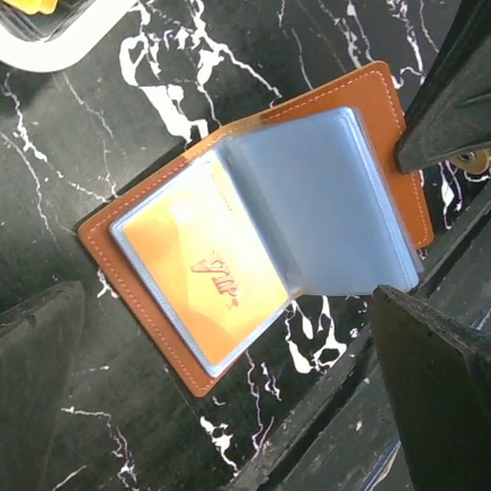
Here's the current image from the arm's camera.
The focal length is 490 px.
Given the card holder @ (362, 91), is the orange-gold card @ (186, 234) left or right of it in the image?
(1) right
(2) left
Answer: 2
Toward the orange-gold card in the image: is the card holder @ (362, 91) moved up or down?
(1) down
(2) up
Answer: 1
